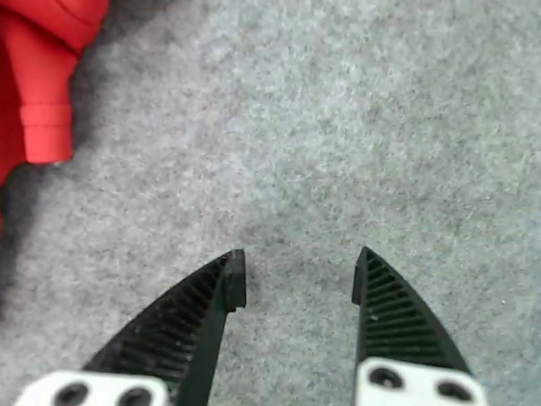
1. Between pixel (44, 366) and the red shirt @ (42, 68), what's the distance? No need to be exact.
~11cm.
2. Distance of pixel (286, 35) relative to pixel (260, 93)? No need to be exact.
~2cm.
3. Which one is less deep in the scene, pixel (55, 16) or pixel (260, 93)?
Pixel (55, 16).
